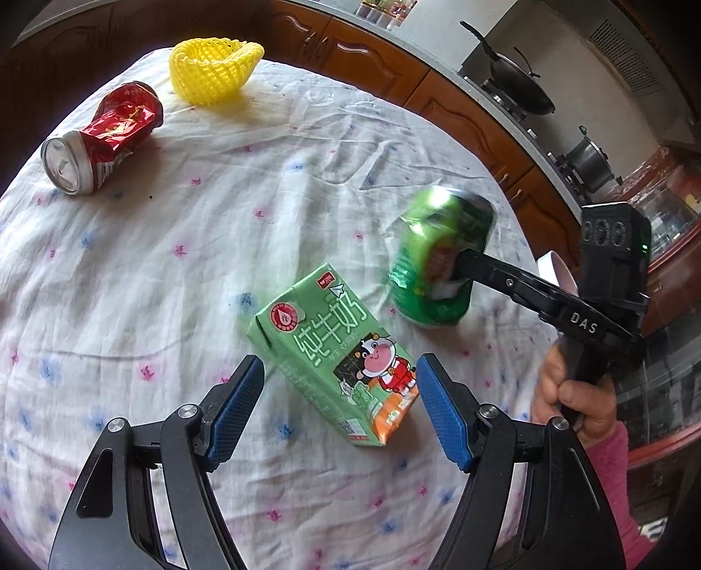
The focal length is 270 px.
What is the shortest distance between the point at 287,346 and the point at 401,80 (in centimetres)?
96.4

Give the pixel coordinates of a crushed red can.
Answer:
(105, 136)

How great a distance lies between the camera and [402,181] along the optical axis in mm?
268

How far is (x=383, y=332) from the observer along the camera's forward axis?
0.136m

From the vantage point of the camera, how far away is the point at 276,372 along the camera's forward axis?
0.431ft

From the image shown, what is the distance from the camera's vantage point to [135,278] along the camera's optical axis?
117 millimetres

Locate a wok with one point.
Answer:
[522, 83]

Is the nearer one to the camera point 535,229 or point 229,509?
point 229,509

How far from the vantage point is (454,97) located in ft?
2.109

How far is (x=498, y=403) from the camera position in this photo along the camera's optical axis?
18.8 centimetres

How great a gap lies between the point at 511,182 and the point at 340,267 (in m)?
0.838

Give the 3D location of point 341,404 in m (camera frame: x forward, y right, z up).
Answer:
(0.115, 0.002, -0.053)

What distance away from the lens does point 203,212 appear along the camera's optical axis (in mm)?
152

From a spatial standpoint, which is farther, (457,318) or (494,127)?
(494,127)

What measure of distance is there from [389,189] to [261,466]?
0.249 meters

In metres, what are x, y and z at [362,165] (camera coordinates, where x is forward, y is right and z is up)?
(0.249, 0.025, 0.122)

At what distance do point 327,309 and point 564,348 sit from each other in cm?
18.8

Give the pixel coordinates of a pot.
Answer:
[589,160]

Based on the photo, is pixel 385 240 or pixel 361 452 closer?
pixel 361 452

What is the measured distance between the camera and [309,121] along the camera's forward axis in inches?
9.91

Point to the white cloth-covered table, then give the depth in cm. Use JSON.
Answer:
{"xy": [197, 246], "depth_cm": 14.2}

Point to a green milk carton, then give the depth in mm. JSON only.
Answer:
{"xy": [338, 351], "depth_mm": 123}

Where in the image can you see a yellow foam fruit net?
(210, 70)
